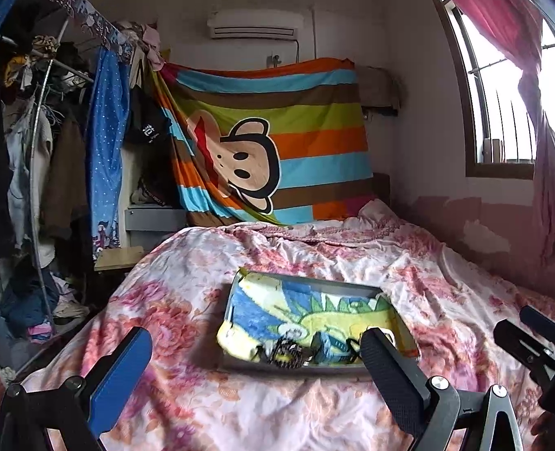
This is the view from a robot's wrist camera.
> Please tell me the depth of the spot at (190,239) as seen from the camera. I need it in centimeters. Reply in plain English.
The spot at (190,239) has a depth from the camera of 81.6 cm.
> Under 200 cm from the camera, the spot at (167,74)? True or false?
True.
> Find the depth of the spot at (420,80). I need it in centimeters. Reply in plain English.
From where the picture was taken, the spot at (420,80) is about 149.0 cm away.
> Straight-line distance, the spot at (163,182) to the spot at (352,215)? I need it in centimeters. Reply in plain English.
As the crow flies, the spot at (163,182) to the spot at (352,215) is 128.6 cm.
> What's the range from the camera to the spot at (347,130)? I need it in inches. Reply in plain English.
From where the picture was taken, the spot at (347,130) is about 70.8 in away.
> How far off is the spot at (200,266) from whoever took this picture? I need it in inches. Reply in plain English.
The distance between the lens and the spot at (200,266) is 23.5 in.
